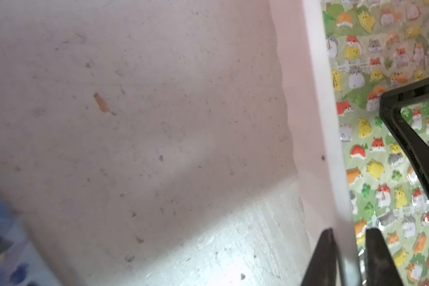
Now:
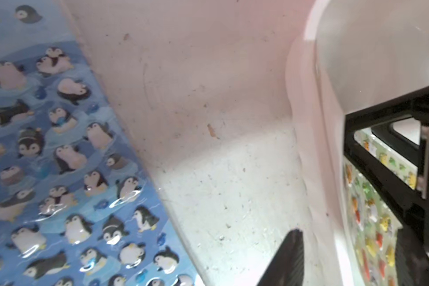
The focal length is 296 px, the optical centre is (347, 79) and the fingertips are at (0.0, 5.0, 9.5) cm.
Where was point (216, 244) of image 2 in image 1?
[120, 268]
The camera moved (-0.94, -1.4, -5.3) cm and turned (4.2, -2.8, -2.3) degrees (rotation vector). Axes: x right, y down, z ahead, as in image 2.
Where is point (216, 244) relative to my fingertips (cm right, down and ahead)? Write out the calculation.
In image 1: (120, 268)
Lens distortion: small
With the camera's turn undone = (120, 268) rotated by (-4.2, 2.8, 2.3) degrees = (124, 283)
Disparity in x = 124 - 216 = -92 px
Pixels from centre = 124 - 347 = -223 px
Depth = (focal length · move right - pixels from centre · move ahead) / disparity = (296 · (-0.94) - (-223) · (-5.3)) / (-92) = (-278.24 - 1181.9) / (-92) = -1460.14 / (-92) = 15.9 cm
Right of the camera ≈ -7.1 cm
Down from the camera ≈ 8.3 cm
Offset = (right, down, depth) - fingertips = (-7.1, 8.3, 15.9) - (0.0, 5.0, 9.5) = (-7.1, 3.3, 6.4) cm
Between the fingers? no
